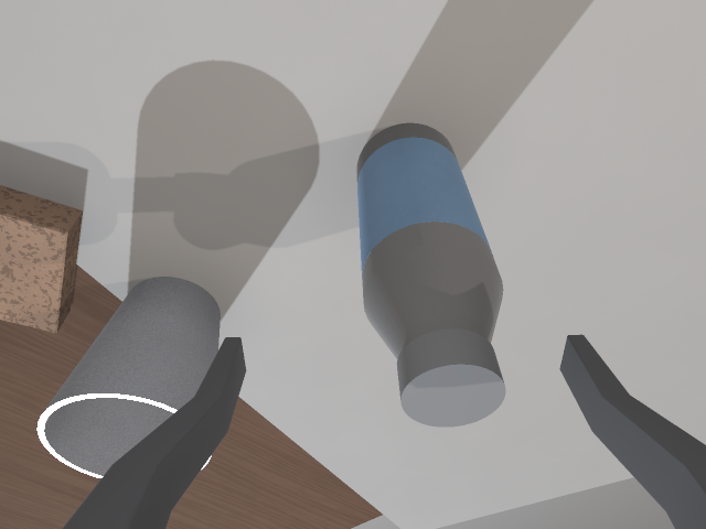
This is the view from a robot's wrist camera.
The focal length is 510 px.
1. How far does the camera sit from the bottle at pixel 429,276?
About 15.6 cm
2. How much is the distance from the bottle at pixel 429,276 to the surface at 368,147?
About 9.7 cm
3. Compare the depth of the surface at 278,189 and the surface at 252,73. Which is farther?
The surface at 278,189
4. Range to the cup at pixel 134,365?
About 22.8 cm
